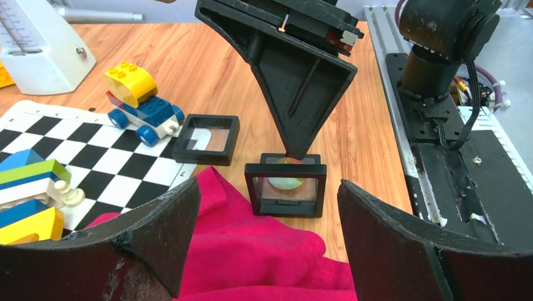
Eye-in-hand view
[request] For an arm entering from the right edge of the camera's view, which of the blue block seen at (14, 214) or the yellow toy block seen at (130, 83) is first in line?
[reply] The yellow toy block.
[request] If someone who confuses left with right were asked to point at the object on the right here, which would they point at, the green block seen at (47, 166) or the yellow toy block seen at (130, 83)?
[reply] The green block.
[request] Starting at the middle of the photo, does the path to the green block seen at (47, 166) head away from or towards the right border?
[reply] Away from.
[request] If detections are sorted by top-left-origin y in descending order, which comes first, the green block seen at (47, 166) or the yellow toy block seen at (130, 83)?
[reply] The green block.
